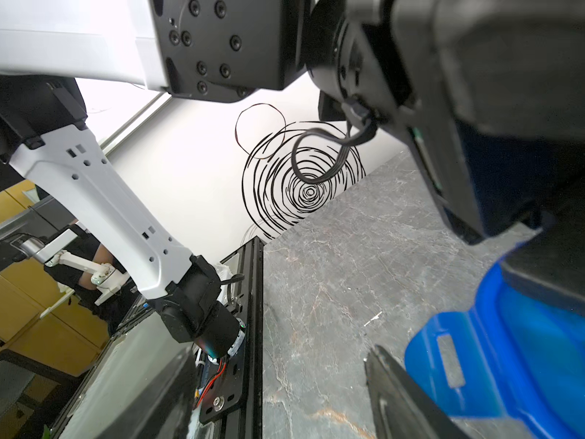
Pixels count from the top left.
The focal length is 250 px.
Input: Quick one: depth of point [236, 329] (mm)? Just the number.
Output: 375
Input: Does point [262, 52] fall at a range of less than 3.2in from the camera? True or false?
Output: False.
